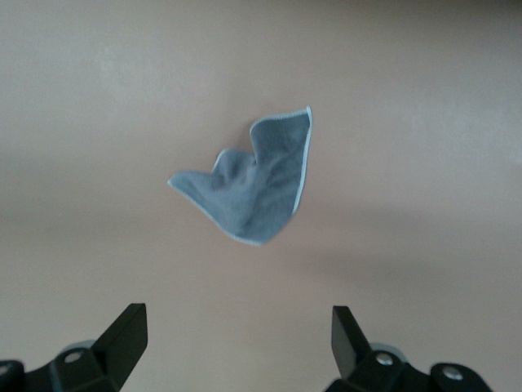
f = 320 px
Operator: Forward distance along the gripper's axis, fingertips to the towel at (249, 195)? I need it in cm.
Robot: About 31.6 cm along the axis.
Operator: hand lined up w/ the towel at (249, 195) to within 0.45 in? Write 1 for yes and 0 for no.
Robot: 0
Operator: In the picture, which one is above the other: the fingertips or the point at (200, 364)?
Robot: The fingertips appear above the point at (200, 364) in the picture.
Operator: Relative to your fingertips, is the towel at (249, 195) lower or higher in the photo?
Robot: In the photo, the towel at (249, 195) appears higher than the fingertips.
